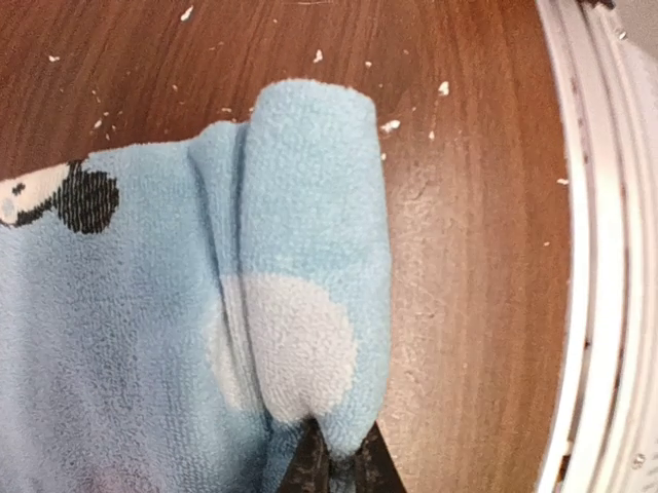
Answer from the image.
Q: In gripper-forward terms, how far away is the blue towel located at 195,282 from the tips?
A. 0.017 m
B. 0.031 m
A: A
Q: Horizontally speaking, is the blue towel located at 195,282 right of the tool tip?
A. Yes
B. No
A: B
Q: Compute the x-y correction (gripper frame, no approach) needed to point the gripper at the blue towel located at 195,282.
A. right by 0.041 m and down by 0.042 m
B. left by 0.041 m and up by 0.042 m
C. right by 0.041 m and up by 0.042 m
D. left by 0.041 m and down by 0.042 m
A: B
